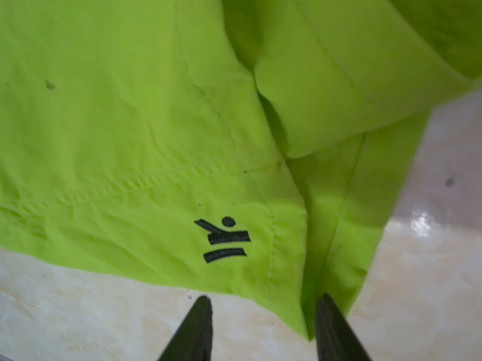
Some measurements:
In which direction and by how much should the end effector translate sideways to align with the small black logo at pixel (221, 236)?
Should be 1.8 centimetres left.
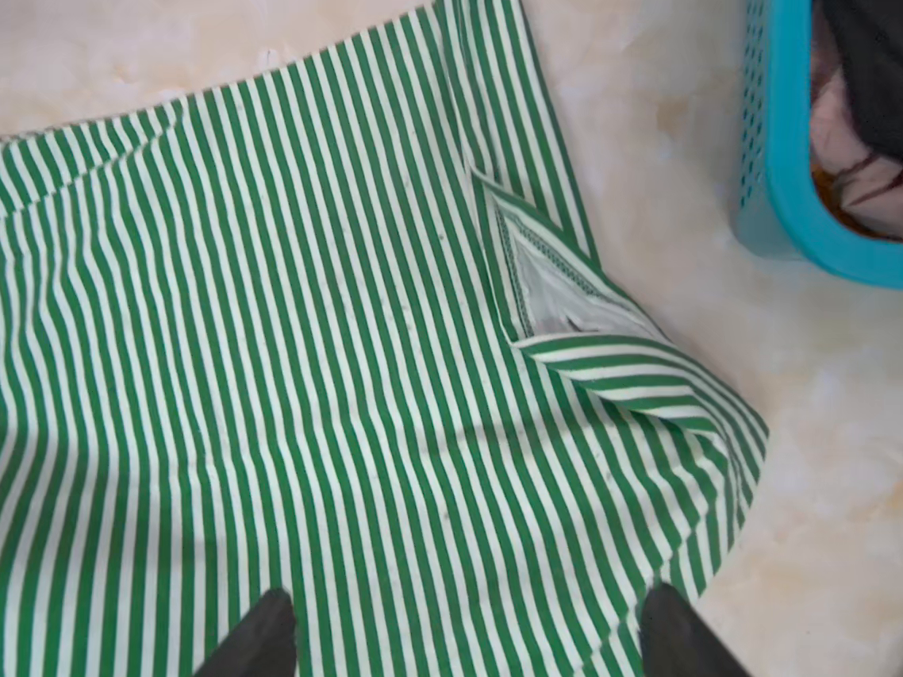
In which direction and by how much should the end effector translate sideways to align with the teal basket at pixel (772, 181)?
Should be 10.1 centimetres right.
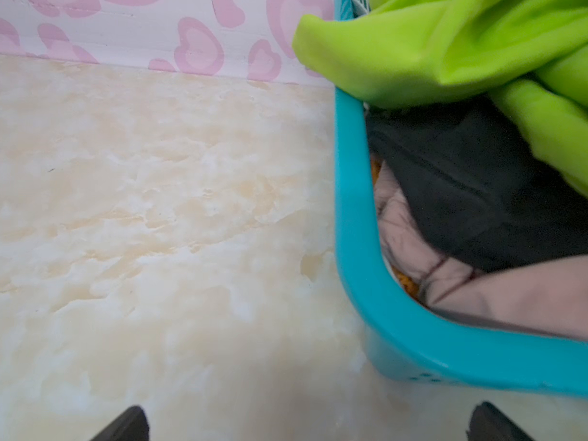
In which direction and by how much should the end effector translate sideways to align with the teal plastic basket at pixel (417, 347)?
Should be 2.7 centimetres right.
